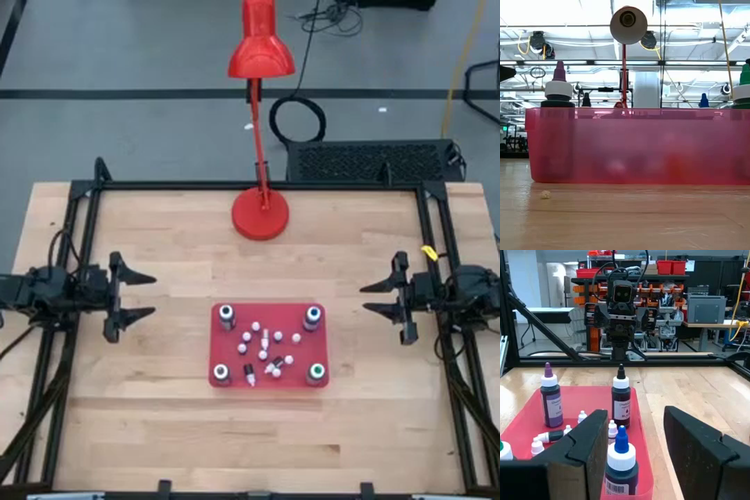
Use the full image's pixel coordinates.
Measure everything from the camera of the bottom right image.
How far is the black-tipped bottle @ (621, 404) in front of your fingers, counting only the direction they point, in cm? 25.8cm
